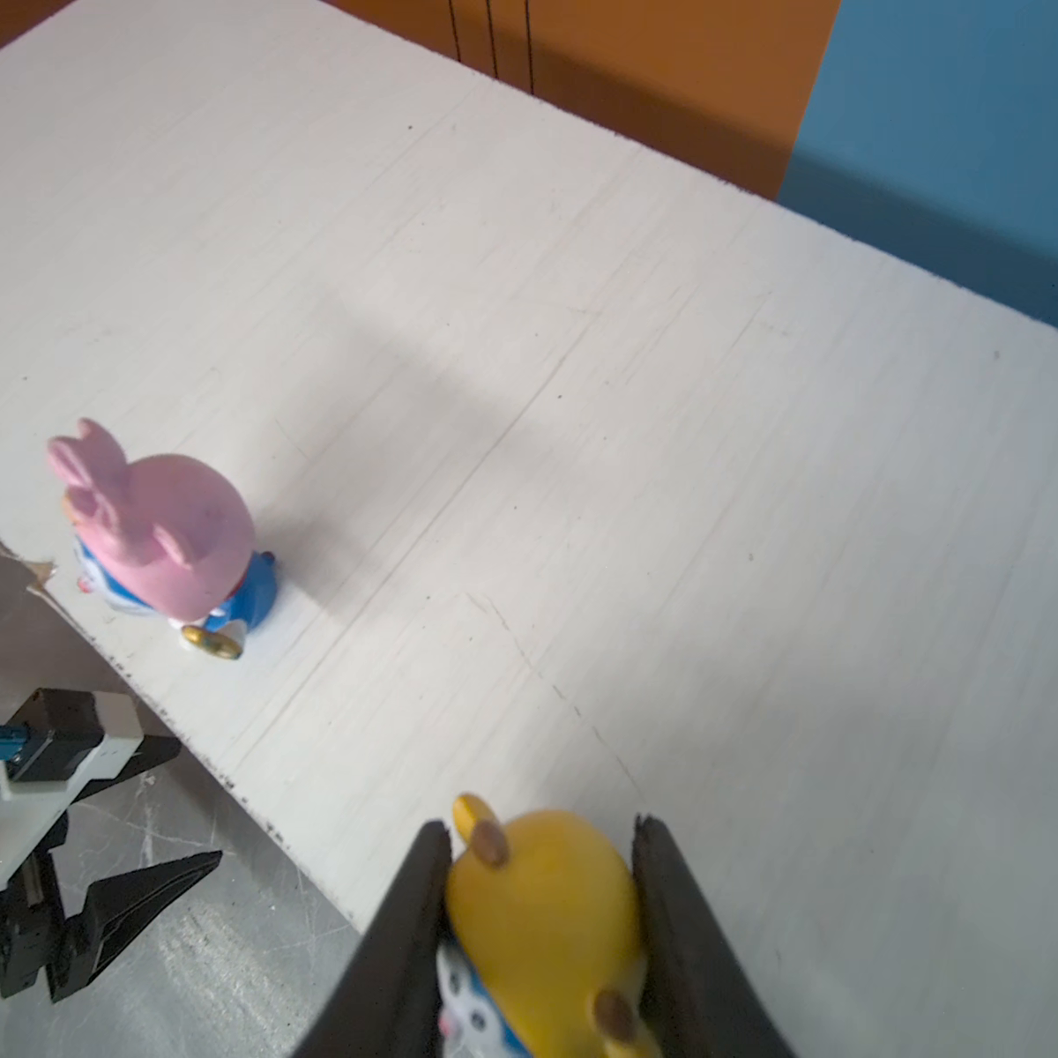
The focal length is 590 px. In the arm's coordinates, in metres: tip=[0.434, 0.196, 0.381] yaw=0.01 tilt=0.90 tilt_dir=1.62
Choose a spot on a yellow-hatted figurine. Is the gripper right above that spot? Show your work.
Yellow-hatted figurine: at (545, 905)
Where the gripper would land: (548, 855)
Offset right in the picture ≈ 0.001 m
Offset up in the picture ≈ -0.005 m
Picture right, in the arm's axes = (cos(yaw), sin(yaw)) = (cos(0.01), sin(0.01)) = (1.000, 0.010)
Picture up, in the arm's axes = (-sin(yaw), cos(yaw)) = (-0.010, 1.000)
Move = offset right × picture right + offset up × picture up = 0.001 × (1.000, 0.010) + (-0.005) × (-0.010, 1.000) = (0.001, -0.005) m
Target = tip + move = (0.434, 0.196) + (0.001, -0.005) = (0.435, 0.191) m
Length of the move = √(0.001² + (-0.005)²) = 0.005 m
Lined up (within 0.02 m)? 0.005 < 0.02, so yes
